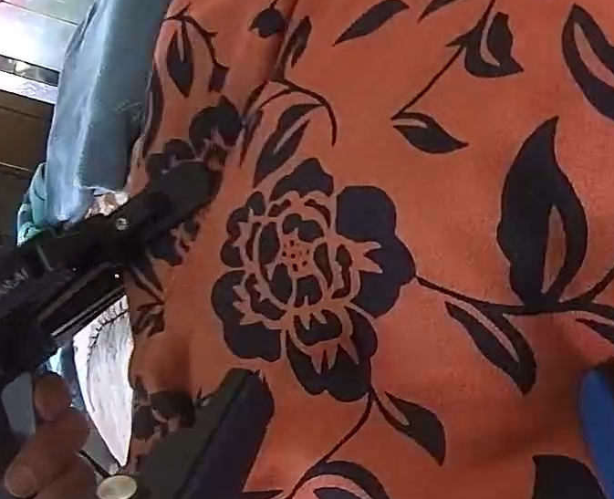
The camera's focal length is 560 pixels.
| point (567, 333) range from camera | 102 mm |
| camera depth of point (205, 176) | 218 mm |
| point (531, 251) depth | 110 mm |
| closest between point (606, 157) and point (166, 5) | point (606, 157) |
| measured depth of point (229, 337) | 186 mm |
